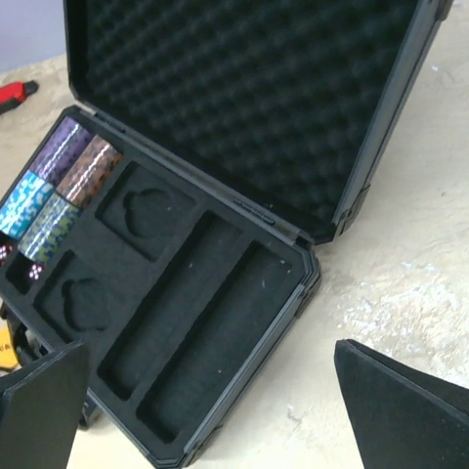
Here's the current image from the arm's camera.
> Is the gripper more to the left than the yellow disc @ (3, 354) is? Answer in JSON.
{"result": false}
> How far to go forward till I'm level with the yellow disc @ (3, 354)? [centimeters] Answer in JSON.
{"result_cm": 18.5}
